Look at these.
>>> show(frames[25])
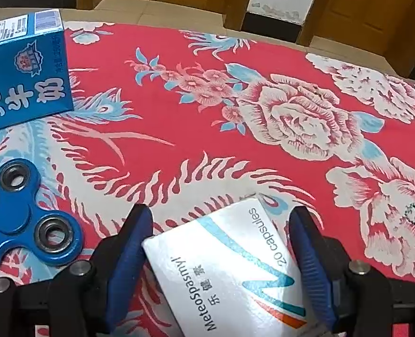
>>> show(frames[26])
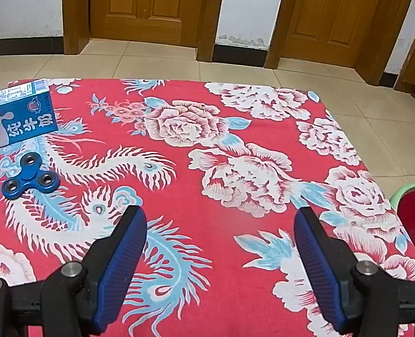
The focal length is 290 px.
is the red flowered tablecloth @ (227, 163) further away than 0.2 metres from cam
Yep.
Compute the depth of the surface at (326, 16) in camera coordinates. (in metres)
It's 1.788 metres away.
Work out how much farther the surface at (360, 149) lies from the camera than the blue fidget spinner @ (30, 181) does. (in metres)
Around 1.064 metres, I think.
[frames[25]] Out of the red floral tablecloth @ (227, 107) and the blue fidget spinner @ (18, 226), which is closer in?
The blue fidget spinner is in front.
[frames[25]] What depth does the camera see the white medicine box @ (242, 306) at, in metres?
Looks like 0.095 metres.
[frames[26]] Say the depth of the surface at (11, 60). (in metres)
Approximately 1.562 metres.
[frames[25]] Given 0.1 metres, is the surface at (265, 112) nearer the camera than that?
Nope.
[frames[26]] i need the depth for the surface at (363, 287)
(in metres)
0.068 metres from the camera.
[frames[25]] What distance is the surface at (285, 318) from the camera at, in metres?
Approximately 0.093 metres.
